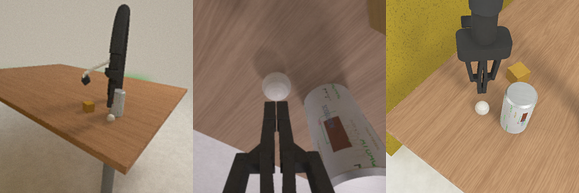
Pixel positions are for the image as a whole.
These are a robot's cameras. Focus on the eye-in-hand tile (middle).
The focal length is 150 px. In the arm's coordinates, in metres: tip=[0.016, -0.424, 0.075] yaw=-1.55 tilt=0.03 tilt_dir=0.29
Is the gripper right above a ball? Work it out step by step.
Ball: pixel (276, 86)
Where the gripper would land: (275, 81)
Offset right in the image ~ 0.000 m
Offset up in the image ~ -0.003 m
Image right, in the arm's axes = (cos(yaw), sin(yaw)) = (cos(-1.55), sin(-1.55)) = (0.021, -1.000)
Image up, in the arm's axes = (-sin(yaw), cos(yaw)) = (1.000, 0.021)
Move = offset right * image right + offset up * image up = 0.000 * (0.021, -1.000) + (-0.003) * (1.000, 0.021) = (-0.003, 0.000) m
Target = tip + move = (0.016, -0.424) + (-0.003, 0.000) = (0.013, -0.424) m
Distance to move = sqrt((-0.003)**2 + 0.000**2) = 0.003 m
Lined up (within 0.02 m)? 0.003 < 0.02, so yes
